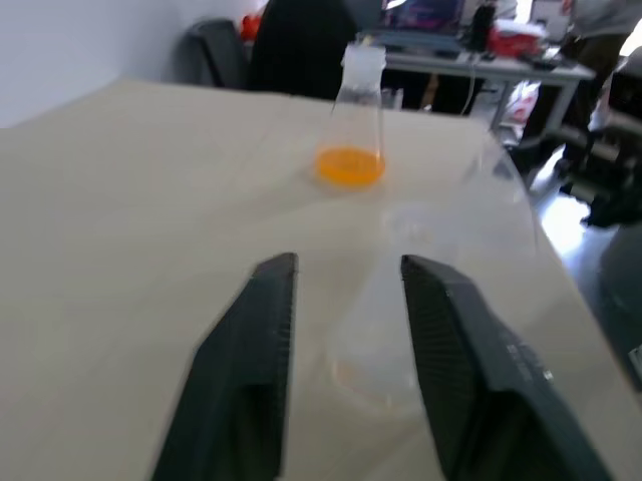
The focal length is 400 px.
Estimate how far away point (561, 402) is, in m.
0.068
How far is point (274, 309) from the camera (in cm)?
7.3
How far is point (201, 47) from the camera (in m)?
0.940
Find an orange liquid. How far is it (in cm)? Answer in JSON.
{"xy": [344, 165], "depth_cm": 47.8}
